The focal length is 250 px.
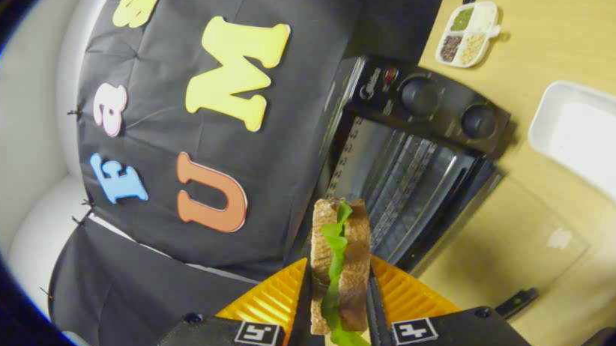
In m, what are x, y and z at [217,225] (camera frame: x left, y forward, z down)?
(0.334, 0.825, 0.217)

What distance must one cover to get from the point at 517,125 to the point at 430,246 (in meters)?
0.21

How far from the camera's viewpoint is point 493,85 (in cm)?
23.8

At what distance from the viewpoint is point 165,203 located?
2.638ft

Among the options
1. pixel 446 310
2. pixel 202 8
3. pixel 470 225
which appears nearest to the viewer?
pixel 446 310

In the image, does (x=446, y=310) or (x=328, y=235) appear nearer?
(x=446, y=310)

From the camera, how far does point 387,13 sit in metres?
0.51

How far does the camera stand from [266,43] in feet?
1.91

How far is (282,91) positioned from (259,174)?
0.29 meters

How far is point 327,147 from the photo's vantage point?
0.749ft

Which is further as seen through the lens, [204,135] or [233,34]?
[204,135]

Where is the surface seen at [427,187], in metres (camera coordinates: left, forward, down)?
(-0.162, 0.299, 0.024)

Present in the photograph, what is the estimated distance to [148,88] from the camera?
0.66m

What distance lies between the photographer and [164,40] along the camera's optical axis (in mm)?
581

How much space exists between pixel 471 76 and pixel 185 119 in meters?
0.78

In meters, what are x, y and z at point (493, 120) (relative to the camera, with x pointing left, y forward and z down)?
(-0.179, 0.178, -0.057)

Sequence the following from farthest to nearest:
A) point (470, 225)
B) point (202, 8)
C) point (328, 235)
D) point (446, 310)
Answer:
point (202, 8)
point (470, 225)
point (328, 235)
point (446, 310)

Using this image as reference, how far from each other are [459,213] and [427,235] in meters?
0.06

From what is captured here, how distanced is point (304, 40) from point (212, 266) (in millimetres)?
1009

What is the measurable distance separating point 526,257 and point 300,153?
2.037 feet

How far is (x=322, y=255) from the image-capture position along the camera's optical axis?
12.2cm

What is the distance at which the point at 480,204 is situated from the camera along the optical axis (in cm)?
23.8
